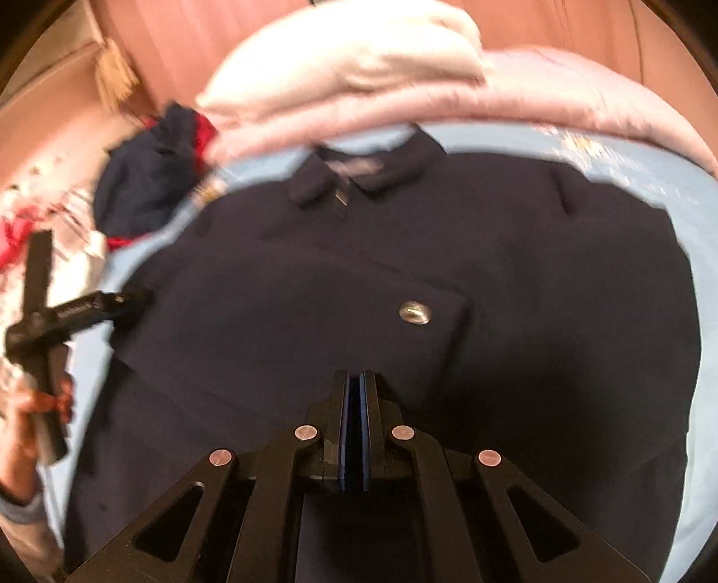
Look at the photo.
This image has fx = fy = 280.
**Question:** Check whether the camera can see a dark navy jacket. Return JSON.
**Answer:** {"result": true}

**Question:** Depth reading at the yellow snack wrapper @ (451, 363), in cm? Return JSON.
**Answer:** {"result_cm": null}

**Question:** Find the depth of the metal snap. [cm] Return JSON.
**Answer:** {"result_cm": 14.3}

